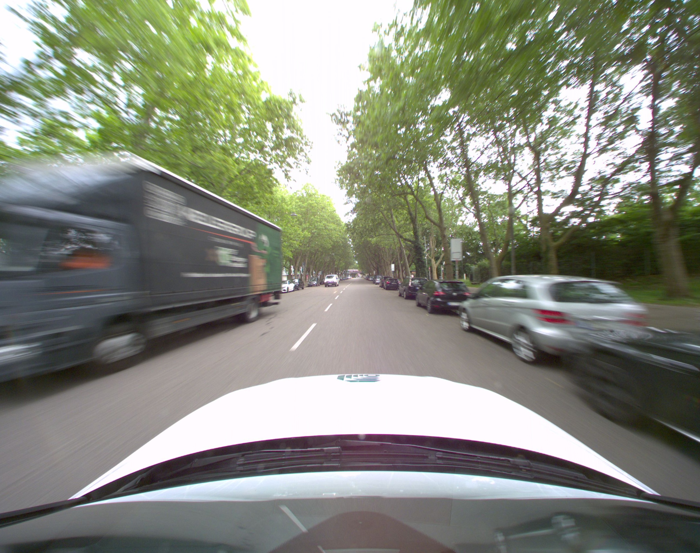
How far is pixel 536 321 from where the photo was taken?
176 inches

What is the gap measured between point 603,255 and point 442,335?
19.0m

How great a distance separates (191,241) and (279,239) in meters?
5.83

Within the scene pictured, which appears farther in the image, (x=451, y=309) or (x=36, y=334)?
(x=451, y=309)

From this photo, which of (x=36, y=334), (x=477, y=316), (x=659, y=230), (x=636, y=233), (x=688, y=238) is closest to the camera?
(x=36, y=334)

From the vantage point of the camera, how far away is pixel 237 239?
27.1 ft

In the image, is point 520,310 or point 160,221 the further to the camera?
point 160,221

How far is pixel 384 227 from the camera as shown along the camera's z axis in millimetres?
36709

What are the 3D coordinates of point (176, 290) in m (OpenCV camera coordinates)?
(-3.81, 0.33, 5.59)

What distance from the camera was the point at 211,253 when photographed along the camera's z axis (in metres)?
6.91

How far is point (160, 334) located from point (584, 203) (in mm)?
28781

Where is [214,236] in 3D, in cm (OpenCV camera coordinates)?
(-381, -103, 710)

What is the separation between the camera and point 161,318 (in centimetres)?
569

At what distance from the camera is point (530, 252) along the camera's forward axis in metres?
22.9

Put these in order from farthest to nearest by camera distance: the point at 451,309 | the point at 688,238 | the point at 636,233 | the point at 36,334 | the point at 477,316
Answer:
the point at 636,233, the point at 688,238, the point at 451,309, the point at 477,316, the point at 36,334

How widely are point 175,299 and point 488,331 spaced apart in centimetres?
704

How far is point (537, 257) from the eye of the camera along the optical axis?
26866 mm

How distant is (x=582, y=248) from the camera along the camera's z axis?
2160 centimetres

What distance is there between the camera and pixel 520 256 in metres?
24.6

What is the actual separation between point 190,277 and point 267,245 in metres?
4.69

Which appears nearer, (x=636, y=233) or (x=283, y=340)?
(x=283, y=340)

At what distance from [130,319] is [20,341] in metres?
1.24

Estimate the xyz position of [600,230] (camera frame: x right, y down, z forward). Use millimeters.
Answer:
(16795, -2990, 17901)
